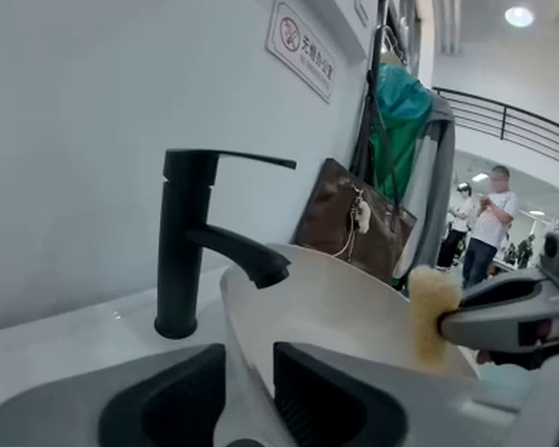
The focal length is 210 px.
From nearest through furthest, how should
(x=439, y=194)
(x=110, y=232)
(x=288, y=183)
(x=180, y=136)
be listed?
(x=110, y=232) → (x=180, y=136) → (x=288, y=183) → (x=439, y=194)

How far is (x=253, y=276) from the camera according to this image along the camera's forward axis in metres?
0.134

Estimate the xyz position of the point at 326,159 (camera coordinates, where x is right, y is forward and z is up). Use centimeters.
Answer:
(12.5, 56.0, 16.9)

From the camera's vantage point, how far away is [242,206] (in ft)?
1.206

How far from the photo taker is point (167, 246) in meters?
0.156

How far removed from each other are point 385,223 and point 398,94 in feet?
1.466

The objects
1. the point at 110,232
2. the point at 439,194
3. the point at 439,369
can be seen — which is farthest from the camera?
the point at 439,194

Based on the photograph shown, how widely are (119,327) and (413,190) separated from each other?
832 mm

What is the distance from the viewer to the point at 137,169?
0.207m

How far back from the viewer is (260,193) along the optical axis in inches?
15.74

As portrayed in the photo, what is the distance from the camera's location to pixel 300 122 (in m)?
0.434

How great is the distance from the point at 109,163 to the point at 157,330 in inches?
7.07

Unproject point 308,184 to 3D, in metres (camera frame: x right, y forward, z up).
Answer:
(0.071, 0.533, 0.095)

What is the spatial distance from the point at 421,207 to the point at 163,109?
0.780m

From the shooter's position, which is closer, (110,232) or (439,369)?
(439,369)

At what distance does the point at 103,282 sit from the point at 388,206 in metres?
0.658

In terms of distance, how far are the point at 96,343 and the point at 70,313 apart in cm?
4.9

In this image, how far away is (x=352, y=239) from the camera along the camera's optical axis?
0.527 metres

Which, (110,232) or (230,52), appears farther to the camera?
(230,52)

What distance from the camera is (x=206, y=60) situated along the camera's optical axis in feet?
0.762

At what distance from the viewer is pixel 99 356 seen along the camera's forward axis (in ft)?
0.419

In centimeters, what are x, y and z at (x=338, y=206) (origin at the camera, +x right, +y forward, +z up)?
(14.7, 54.1, 4.4)

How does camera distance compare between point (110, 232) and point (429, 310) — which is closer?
point (429, 310)
